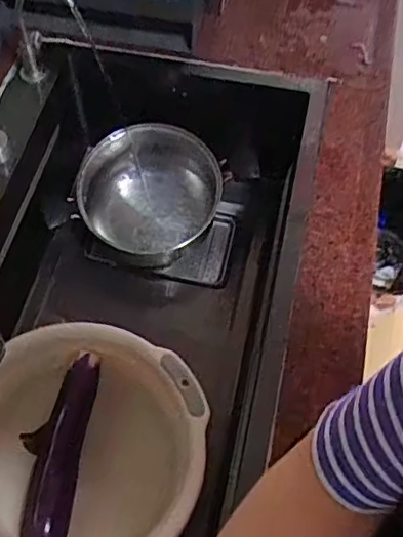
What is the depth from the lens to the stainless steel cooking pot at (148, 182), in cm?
90.4
